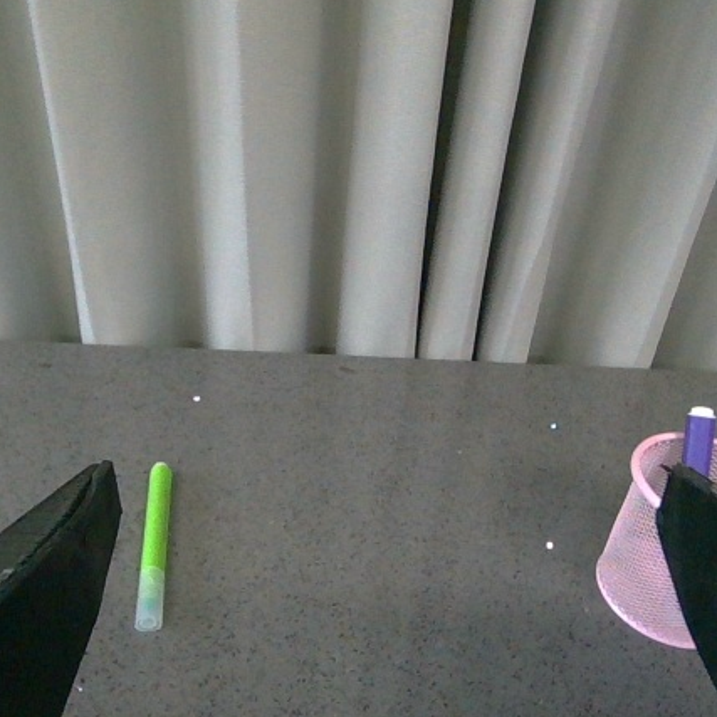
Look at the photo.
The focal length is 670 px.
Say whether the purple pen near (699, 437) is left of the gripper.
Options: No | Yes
No

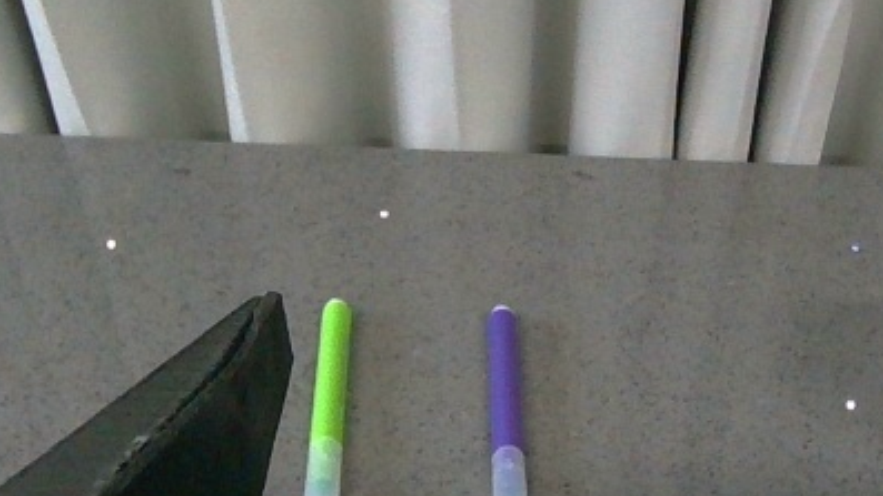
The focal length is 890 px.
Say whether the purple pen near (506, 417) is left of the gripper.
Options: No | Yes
Yes

